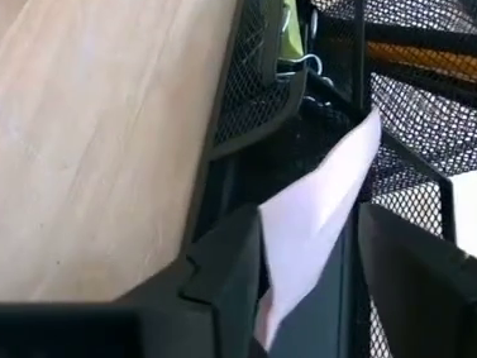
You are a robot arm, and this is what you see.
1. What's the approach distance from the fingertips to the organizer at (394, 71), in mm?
Roughly 90 mm.
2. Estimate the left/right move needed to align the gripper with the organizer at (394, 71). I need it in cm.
4.6 cm right, approximately.
